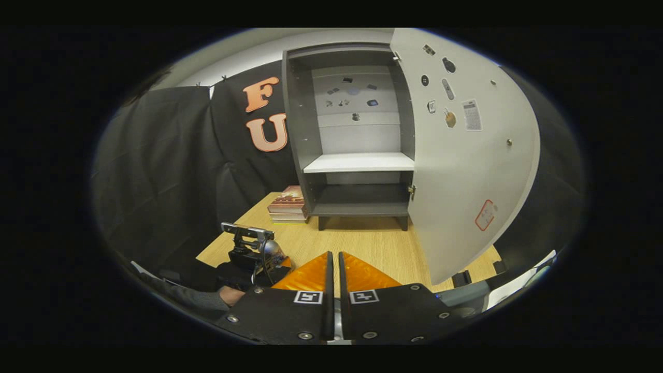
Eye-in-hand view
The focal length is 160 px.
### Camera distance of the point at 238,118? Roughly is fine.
about 30in

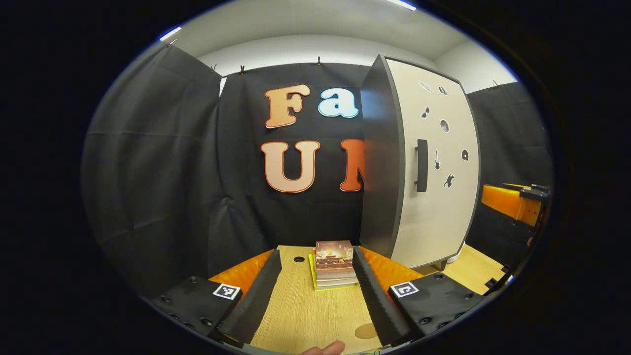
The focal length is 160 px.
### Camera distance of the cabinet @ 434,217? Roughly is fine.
about 16in

